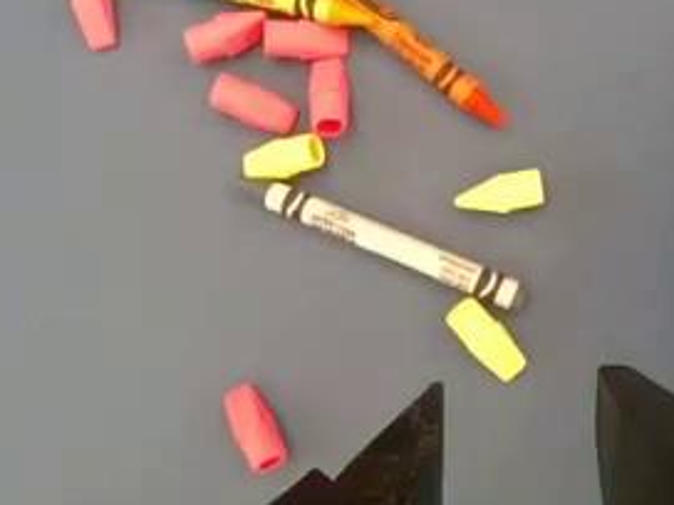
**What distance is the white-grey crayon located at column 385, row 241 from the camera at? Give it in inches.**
8.9 in

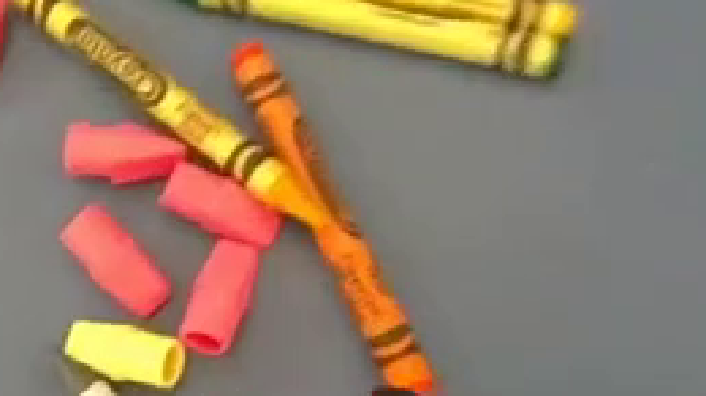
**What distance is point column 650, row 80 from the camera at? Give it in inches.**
8.1 in

